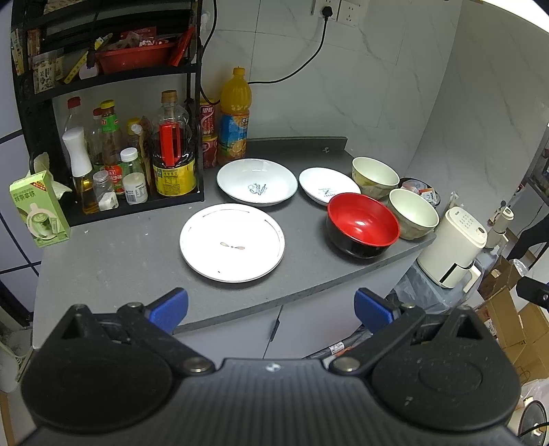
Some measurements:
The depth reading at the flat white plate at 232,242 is 494 mm.
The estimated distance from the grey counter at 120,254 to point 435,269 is 963 mm.
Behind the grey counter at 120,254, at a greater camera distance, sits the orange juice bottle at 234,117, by 157 mm.
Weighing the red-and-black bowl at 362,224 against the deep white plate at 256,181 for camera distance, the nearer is the red-and-black bowl.
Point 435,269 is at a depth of 794 mm.
